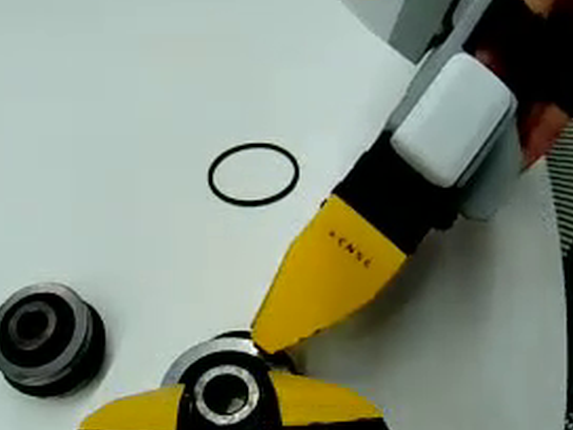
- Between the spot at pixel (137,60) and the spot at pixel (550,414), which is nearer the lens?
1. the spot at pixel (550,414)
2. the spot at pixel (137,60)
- 1
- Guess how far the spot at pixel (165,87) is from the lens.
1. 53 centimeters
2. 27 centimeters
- 2
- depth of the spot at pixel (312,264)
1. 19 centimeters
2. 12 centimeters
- 2
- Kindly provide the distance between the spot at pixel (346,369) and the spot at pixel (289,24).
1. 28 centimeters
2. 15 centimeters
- 1
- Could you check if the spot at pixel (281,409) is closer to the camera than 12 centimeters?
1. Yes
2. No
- 1
